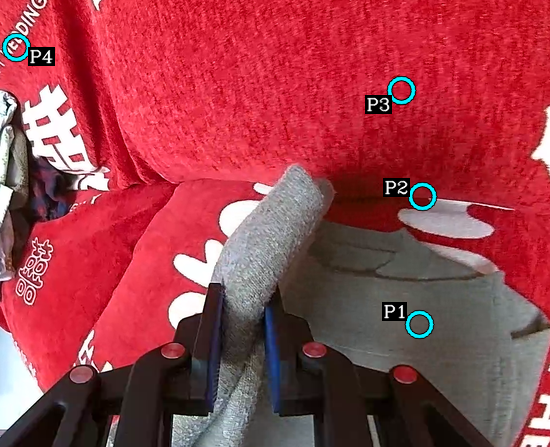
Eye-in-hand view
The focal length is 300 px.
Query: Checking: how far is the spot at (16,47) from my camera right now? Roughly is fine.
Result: 0.34 metres
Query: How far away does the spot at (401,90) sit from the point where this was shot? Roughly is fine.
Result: 0.17 metres
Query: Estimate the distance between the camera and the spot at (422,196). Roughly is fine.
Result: 0.26 metres
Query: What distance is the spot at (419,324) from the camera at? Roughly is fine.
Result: 0.22 metres
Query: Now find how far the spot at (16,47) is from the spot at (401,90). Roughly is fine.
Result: 0.65 metres
